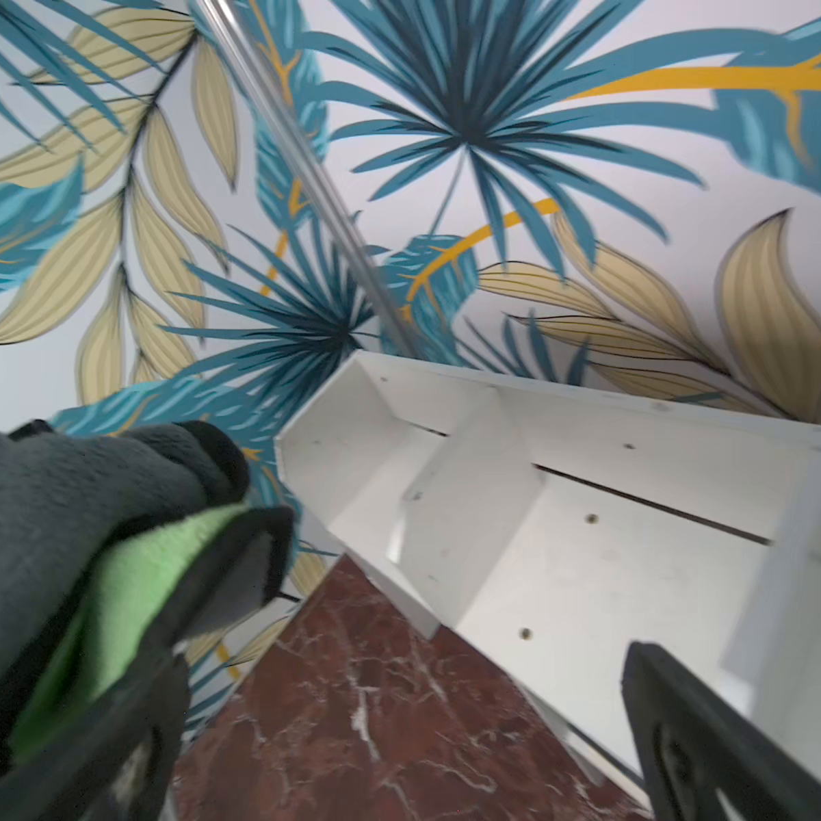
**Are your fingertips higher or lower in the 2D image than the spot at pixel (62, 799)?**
higher

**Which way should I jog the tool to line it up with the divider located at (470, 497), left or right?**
right

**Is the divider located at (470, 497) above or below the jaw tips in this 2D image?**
above

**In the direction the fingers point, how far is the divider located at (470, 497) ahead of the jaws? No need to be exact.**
0.21 metres

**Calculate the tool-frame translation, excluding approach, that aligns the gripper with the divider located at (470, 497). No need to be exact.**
right 0.05 metres, down 0.12 metres

